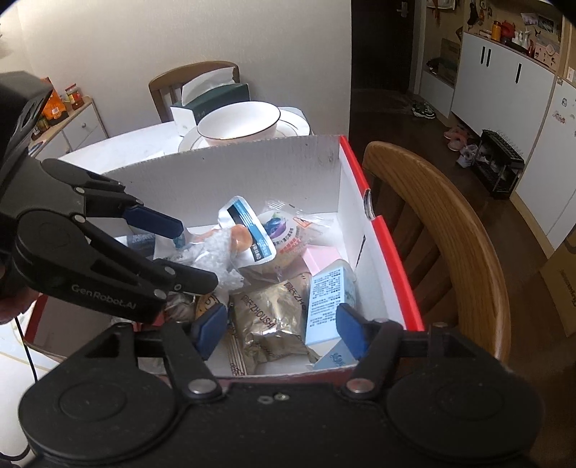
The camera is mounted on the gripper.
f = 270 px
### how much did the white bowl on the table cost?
can't tell from the photo

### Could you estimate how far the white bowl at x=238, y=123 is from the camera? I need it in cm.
about 37.4cm

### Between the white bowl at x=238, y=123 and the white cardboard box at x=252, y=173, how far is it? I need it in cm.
about 14.4cm

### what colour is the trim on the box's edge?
red

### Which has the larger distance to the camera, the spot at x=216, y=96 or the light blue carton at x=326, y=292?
the spot at x=216, y=96

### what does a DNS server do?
It translates domain names into IP addresses.

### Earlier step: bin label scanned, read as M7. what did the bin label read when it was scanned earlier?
M7

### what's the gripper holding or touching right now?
looks like a crumpled clear plastic item

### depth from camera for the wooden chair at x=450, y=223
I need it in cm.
about 30.3cm

